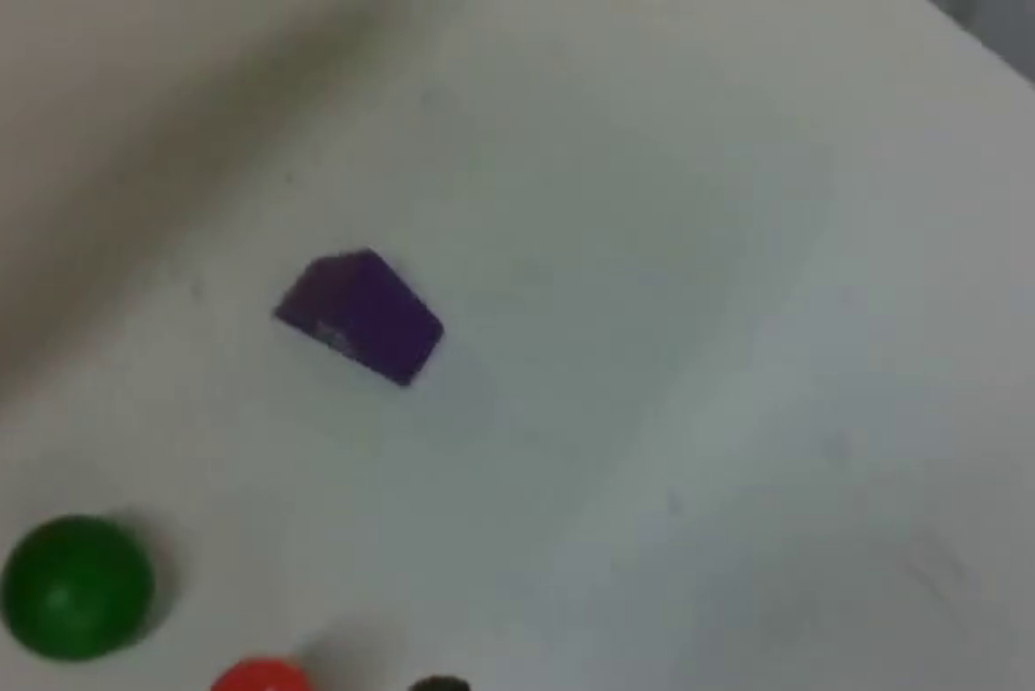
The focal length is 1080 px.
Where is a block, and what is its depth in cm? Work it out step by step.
Position in the image: (363, 318)
Opposite edges: (303, 272), (434, 346)
Size in the image = √((434 - 303)² + (346 - 272)²) = 150 px
Physical size ≈ 5.6 cm
Distance = focal length · physical size / size in the image = 1080 · 5.6 / 150 = 40.3 cm
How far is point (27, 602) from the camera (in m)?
0.313
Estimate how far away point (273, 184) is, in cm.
42.2
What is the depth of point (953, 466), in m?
0.396
